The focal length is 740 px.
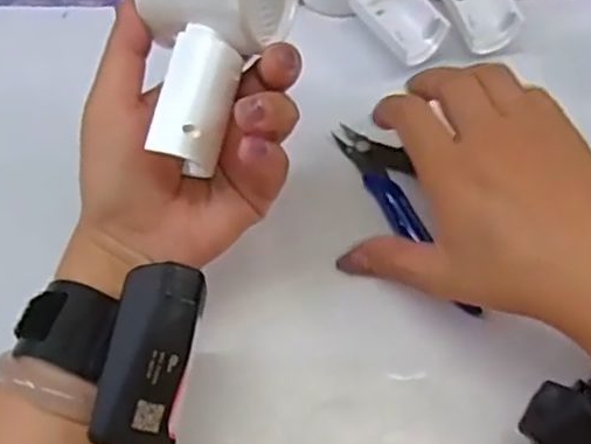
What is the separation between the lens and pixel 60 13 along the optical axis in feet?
1.50

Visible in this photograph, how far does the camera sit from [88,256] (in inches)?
12.46

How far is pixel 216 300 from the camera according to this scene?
0.37 m

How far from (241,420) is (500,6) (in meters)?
0.28

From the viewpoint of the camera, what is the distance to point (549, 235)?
12.32 inches

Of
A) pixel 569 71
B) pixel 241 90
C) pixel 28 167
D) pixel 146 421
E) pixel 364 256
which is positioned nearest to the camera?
pixel 146 421

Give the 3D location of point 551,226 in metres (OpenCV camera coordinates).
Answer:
(0.106, 0.002, 0.312)

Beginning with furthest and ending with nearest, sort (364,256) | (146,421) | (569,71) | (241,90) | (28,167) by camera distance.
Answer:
1. (569,71)
2. (28,167)
3. (364,256)
4. (241,90)
5. (146,421)

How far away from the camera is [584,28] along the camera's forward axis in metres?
0.46

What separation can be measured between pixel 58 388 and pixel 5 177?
0.533ft

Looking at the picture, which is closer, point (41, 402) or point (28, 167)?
point (41, 402)

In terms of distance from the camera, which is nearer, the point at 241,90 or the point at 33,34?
the point at 241,90

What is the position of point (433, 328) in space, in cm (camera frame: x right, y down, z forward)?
(6.9, 5.3, 37.0)

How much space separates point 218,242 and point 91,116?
78 millimetres

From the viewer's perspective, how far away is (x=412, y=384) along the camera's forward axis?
0.36 metres

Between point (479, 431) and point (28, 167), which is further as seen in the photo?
point (28, 167)

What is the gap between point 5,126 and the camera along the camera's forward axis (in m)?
0.42

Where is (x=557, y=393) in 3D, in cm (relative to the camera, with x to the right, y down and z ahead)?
(11.3, 7.4, 32.3)

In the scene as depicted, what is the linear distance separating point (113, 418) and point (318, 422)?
0.12 metres

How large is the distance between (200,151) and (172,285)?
59mm

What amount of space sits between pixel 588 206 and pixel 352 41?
196 mm

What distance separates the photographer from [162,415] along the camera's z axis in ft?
0.90

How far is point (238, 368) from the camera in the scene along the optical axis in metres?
0.36
